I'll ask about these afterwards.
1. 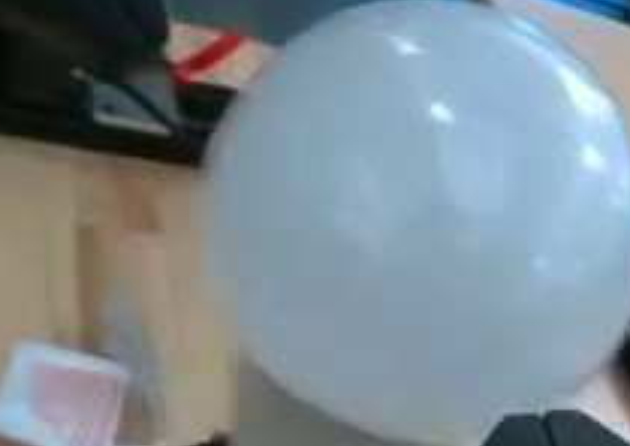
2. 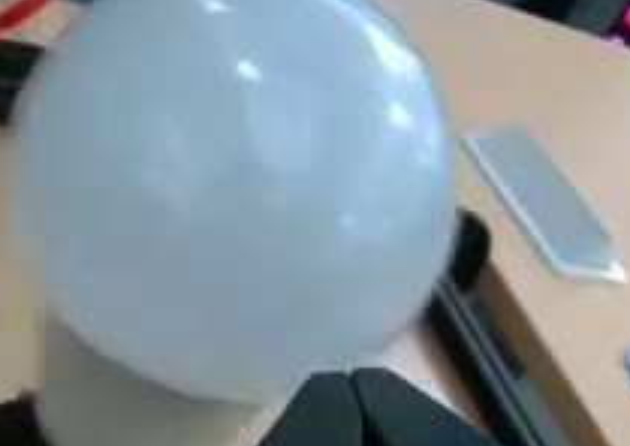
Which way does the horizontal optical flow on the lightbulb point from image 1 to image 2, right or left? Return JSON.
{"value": "left"}
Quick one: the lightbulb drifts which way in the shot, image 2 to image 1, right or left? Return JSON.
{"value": "right"}
